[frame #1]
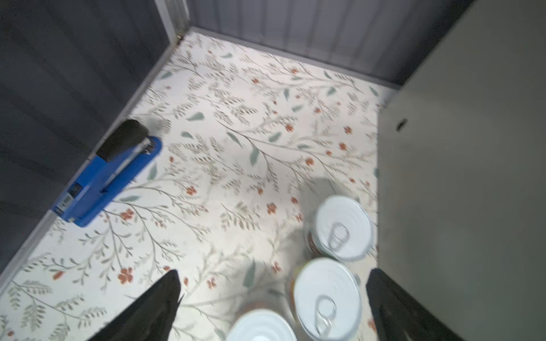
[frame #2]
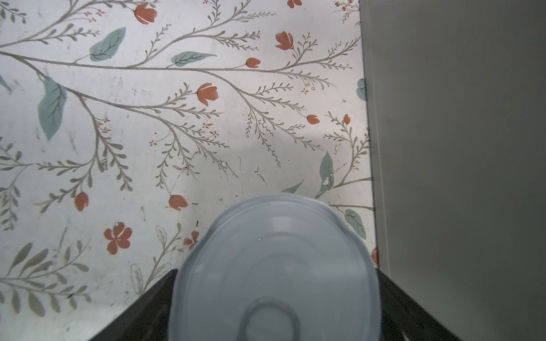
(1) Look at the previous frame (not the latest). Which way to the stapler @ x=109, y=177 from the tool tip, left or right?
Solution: left
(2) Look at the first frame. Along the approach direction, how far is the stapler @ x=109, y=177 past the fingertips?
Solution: 18 centimetres
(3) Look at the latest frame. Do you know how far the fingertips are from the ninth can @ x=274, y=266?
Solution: 3 centimetres
